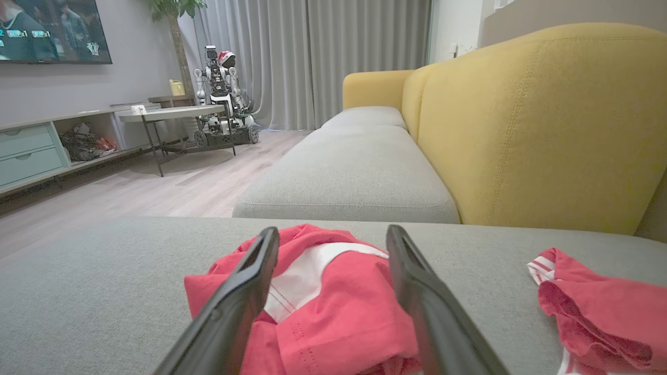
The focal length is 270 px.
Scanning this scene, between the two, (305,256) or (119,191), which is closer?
(305,256)

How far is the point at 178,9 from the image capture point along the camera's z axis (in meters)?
2.934

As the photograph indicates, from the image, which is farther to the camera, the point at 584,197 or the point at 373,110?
the point at 373,110

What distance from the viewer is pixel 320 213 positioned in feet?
2.031

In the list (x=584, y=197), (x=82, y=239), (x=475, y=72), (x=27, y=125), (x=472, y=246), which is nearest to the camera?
(x=472, y=246)

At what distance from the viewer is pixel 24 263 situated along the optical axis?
375mm

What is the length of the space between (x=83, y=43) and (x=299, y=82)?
2.200m

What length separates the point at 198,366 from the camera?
0.054 meters

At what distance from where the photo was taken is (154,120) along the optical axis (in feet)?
6.384

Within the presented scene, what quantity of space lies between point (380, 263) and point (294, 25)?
12.722ft

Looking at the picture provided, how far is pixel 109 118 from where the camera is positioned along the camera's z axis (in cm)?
214.2

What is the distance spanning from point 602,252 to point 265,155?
240.9cm

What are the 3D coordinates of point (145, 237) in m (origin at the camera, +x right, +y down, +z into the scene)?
(-0.307, 0.082, 0.426)

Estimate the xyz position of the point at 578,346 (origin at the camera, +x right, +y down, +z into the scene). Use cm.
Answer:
(18.7, 12.1, 19.1)

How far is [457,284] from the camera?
284 mm

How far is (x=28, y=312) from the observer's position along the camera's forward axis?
27.0 centimetres

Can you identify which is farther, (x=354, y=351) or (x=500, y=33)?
(x=500, y=33)

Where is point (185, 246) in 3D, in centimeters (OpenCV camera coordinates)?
(-22.0, 8.7, 38.9)

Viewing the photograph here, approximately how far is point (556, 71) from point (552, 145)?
11.8 cm

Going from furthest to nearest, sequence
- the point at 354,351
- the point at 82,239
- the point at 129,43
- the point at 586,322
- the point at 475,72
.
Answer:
the point at 129,43, the point at 475,72, the point at 82,239, the point at 586,322, the point at 354,351

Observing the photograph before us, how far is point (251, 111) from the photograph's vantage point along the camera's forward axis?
3878 mm

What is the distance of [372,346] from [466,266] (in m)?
0.211

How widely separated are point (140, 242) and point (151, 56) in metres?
3.277
